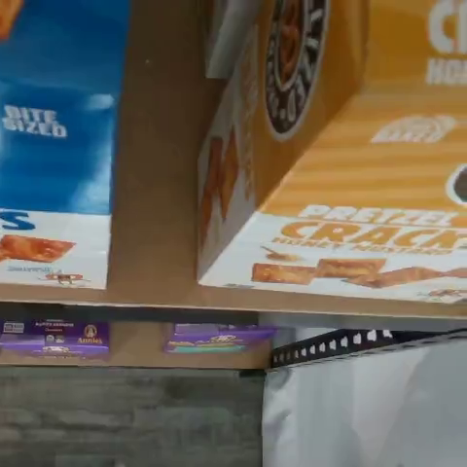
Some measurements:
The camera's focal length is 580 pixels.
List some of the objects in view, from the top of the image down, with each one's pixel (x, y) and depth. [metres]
- yellow cracker box: [412, 43]; 0.111 m
- yellow cracker box: [322, 169]; 0.152 m
- purple snack box: [189, 338]; 0.801 m
- black metal rack: [340, 343]; 0.683 m

